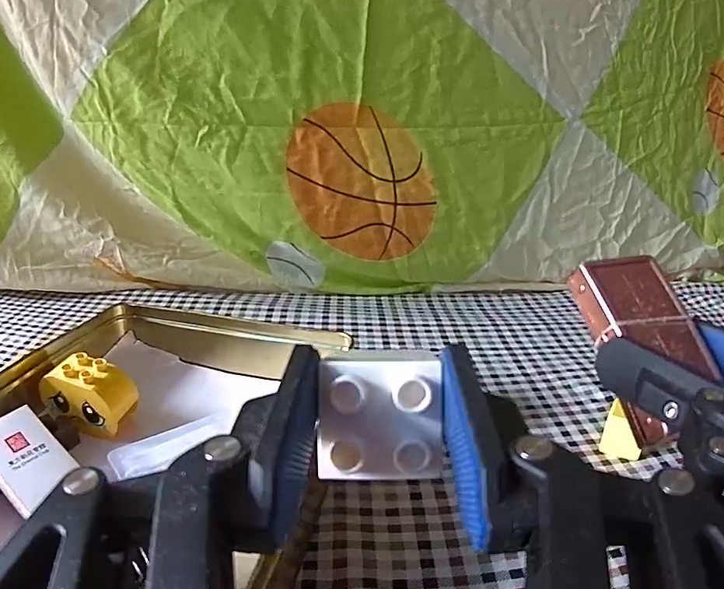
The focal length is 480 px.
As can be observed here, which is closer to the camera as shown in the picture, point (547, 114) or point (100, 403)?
point (100, 403)

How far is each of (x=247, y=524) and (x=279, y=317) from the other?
40.8cm

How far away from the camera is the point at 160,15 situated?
375 millimetres

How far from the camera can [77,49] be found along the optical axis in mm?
372

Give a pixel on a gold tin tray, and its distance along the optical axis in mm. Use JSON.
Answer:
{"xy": [229, 324], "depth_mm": 340}

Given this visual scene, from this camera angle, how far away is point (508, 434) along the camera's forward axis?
8.5 cm

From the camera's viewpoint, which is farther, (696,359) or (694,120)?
(694,120)

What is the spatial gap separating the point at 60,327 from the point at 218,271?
187 millimetres

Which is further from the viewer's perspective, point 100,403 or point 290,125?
point 290,125

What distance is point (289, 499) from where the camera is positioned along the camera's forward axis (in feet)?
0.26

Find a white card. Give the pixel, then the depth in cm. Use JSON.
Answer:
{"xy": [21, 454], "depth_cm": 17.9}

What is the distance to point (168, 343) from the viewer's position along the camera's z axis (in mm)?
357

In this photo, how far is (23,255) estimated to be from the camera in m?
0.44

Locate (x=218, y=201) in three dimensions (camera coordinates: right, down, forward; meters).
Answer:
(-0.146, -0.091, 0.460)

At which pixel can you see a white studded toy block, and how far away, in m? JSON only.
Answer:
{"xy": [379, 421], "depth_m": 0.115}

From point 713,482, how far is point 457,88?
0.45m

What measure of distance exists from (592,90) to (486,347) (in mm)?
321

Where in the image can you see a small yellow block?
(619, 421)

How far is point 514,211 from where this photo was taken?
1.648 feet

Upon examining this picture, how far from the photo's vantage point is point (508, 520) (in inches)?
2.62

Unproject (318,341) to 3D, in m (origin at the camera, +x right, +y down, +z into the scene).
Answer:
(-0.030, 0.033, 0.326)
